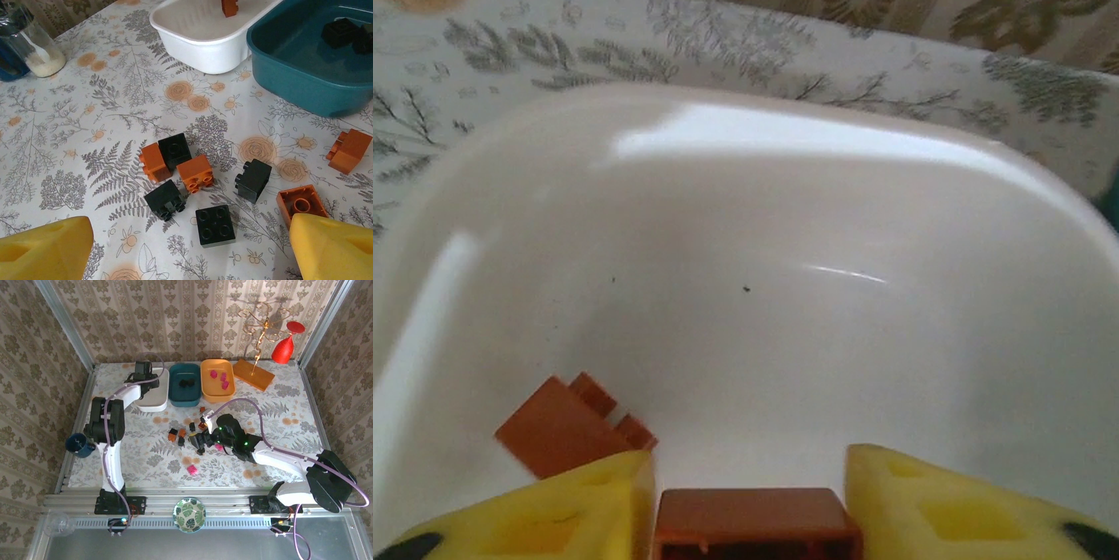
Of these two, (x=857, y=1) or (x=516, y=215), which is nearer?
(x=516, y=215)

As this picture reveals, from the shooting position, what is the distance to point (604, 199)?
14.3 centimetres

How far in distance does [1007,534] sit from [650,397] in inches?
4.32

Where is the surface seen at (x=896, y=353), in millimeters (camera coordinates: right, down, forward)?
(48, 24, 167)

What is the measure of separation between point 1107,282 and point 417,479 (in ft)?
0.524

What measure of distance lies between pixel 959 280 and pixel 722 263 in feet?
0.240

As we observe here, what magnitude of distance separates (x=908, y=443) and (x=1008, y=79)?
17.0 centimetres

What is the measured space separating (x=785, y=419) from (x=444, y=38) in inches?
7.41

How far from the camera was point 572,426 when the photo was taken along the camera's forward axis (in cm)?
12.0

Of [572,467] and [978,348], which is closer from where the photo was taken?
[572,467]

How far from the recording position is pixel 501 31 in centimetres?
19.9

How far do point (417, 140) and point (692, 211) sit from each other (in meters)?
0.106

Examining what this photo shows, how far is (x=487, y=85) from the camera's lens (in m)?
0.190

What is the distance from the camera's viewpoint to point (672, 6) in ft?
0.712

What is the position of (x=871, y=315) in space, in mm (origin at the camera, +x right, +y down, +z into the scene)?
(41, 12, 170)

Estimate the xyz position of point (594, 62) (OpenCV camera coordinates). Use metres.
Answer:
(-0.059, -0.084, 0.200)

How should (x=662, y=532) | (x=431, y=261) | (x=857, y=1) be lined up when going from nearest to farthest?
(x=662, y=532) → (x=431, y=261) → (x=857, y=1)

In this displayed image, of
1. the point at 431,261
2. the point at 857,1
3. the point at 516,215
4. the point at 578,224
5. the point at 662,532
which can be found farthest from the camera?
the point at 857,1

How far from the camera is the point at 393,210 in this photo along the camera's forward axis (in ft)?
0.551

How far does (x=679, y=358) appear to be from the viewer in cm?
16.0

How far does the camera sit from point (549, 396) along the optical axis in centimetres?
12.2

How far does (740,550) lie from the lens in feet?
0.238

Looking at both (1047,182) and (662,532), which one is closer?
(662,532)
